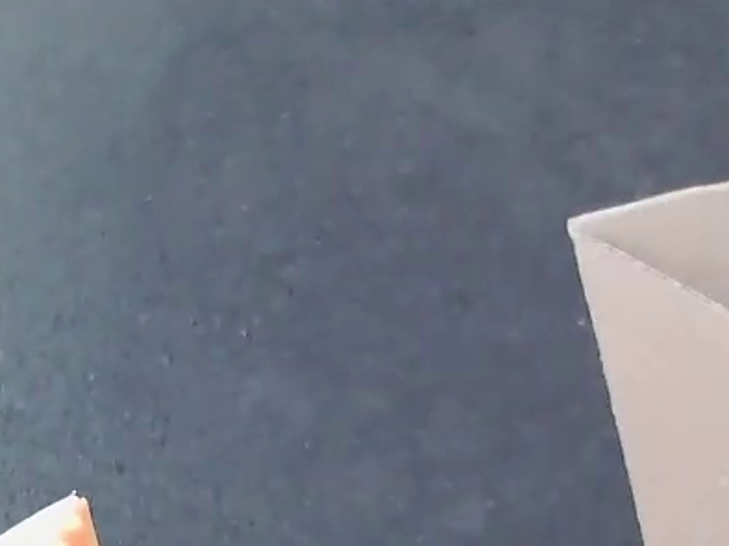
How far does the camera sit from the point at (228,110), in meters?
approx. 0.416 m
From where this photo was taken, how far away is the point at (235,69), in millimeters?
approx. 430 mm
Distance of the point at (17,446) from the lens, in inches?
approx. 13.4 in
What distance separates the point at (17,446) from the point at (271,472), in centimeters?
approx. 9.6 cm
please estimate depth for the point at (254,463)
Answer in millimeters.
approx. 331 mm
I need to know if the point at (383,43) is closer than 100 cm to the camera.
yes
